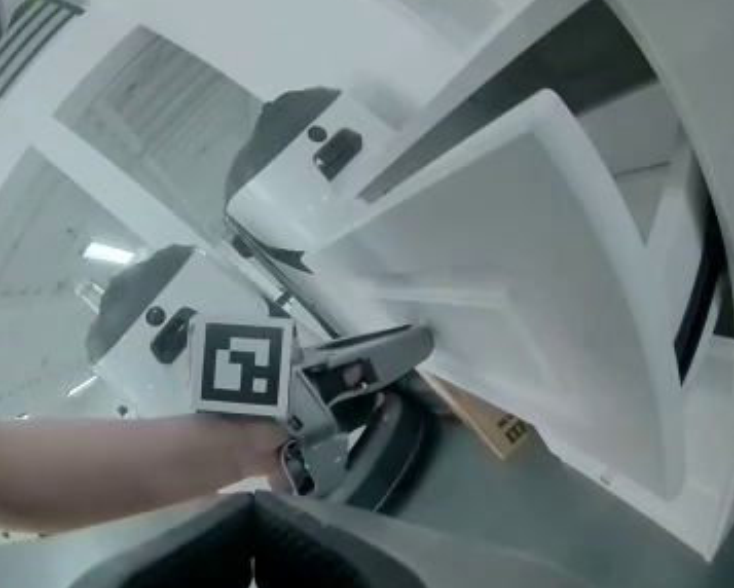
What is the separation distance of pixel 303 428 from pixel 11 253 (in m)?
3.013

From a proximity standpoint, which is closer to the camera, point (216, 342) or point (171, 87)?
point (216, 342)

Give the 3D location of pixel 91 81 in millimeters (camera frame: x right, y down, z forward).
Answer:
(-1429, -1357, 1196)

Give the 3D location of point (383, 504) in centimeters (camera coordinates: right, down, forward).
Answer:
(8.3, 59.5, 80.0)

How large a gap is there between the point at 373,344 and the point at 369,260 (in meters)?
0.063

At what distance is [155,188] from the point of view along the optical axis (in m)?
2.813

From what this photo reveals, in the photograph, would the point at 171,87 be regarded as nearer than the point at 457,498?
No

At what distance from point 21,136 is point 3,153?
0.510 feet

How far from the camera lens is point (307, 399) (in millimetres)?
192

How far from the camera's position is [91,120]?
1448mm

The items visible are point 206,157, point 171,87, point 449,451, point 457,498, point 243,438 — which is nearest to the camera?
point 243,438

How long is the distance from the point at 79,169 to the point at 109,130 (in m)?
0.861

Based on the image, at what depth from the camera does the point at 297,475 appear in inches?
8.18

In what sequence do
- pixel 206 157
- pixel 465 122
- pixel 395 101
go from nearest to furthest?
pixel 465 122 < pixel 395 101 < pixel 206 157

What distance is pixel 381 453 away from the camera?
85.4cm

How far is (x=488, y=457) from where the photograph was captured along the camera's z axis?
2.568 feet

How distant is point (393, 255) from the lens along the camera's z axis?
0.676 feet

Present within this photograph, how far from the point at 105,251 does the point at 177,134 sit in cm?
148.2

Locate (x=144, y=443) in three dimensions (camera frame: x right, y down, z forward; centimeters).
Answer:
(-14.7, 10.1, 15.8)

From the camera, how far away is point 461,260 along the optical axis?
15.2 centimetres

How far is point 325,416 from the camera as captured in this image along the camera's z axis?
19.5 centimetres

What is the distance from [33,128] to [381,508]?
8.088 feet
